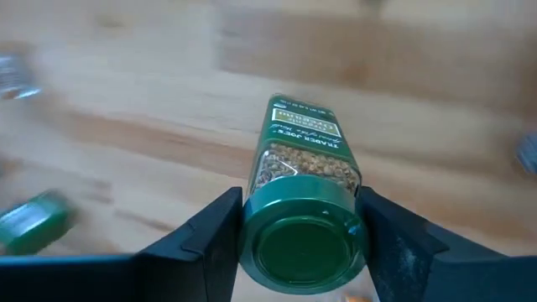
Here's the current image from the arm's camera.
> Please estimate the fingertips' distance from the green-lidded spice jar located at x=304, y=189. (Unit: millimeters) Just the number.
28
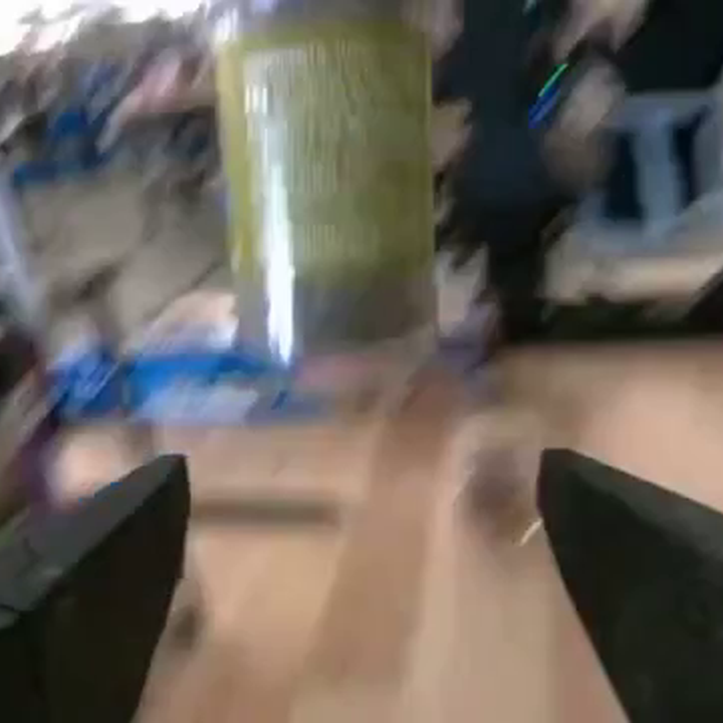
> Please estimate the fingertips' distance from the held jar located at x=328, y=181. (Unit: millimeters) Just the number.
52
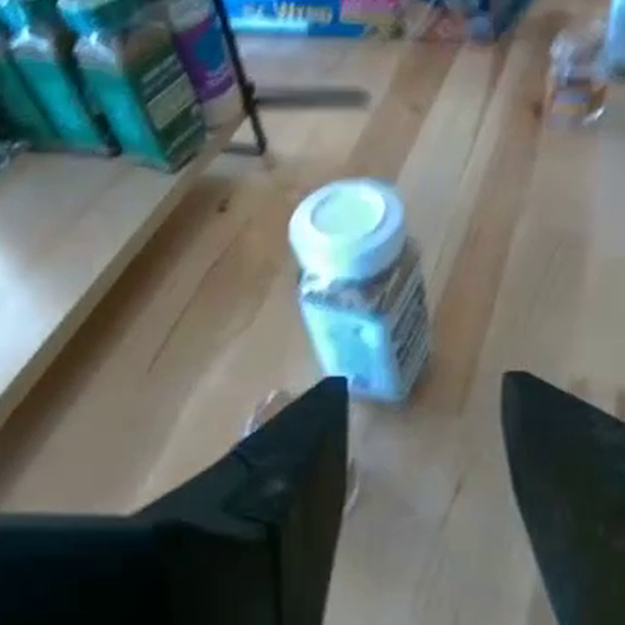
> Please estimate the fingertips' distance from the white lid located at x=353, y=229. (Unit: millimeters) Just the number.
124
